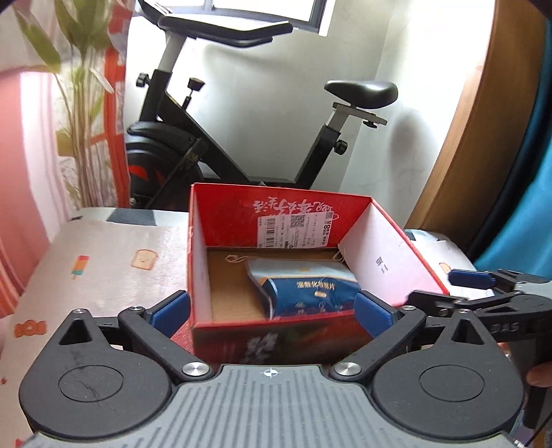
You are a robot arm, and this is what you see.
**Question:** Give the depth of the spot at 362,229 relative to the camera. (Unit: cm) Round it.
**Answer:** 43

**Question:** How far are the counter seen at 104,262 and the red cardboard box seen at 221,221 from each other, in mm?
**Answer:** 208

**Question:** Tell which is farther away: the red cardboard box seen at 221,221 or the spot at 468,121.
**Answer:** spot at 468,121

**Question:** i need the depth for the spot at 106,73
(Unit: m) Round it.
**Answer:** 0.41

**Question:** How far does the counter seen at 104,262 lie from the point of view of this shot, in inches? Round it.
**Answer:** 14

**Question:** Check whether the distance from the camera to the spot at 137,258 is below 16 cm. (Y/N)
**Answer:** N

